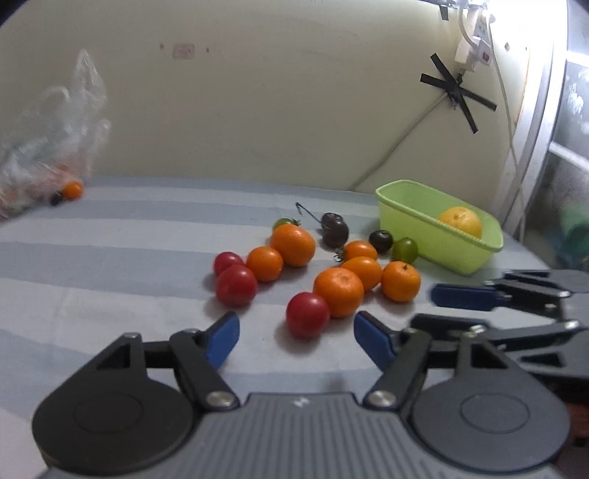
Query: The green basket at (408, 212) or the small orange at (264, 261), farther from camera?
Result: The green basket.
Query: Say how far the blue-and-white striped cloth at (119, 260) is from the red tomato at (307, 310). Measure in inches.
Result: 6.8 inches.
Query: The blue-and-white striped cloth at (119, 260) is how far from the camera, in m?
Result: 0.207 metres.
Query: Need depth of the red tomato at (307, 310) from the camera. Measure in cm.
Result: 17.1 centimetres.
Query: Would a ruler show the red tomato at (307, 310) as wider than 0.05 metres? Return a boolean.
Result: False
